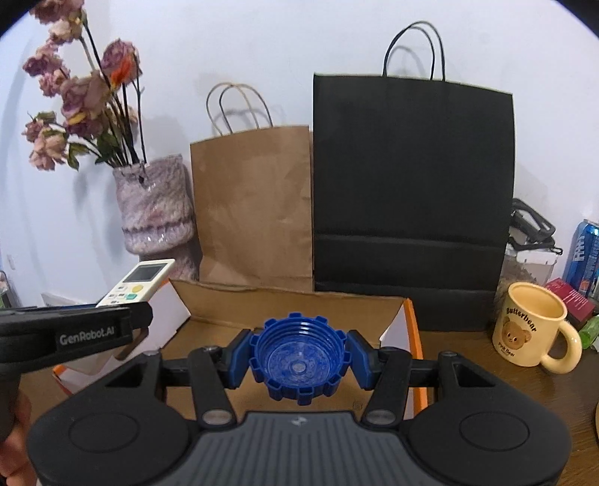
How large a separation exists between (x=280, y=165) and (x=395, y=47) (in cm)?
26.4

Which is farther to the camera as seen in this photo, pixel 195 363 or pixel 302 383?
pixel 302 383

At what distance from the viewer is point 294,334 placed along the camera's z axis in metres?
0.139

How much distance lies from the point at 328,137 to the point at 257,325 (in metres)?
0.257

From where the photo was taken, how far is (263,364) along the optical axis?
124mm

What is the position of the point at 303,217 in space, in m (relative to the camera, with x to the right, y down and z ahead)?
(0.004, -0.073, 0.380)

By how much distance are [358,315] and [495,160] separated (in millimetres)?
253

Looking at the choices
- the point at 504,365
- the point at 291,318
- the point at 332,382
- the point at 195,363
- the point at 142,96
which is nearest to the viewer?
the point at 195,363

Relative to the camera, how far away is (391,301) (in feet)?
0.997

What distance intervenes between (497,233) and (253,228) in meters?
0.333

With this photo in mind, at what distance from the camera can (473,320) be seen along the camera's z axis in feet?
1.080

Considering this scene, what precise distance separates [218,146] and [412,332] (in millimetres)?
367

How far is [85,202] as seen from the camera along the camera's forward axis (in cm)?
54.8

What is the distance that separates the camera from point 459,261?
30.8cm

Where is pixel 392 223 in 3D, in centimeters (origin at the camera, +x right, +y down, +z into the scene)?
(10.9, -5.5, 31.4)

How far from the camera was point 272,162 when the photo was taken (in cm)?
36.3

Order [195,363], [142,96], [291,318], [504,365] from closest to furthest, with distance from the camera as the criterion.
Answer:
1. [195,363]
2. [291,318]
3. [504,365]
4. [142,96]

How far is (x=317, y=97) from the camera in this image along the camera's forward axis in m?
0.277

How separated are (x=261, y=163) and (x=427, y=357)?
13.26 inches

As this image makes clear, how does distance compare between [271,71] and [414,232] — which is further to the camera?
[271,71]

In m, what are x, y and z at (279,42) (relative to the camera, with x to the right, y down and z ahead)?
(-0.034, -0.362, 0.330)

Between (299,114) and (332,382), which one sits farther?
(299,114)

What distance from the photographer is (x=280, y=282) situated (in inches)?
16.15
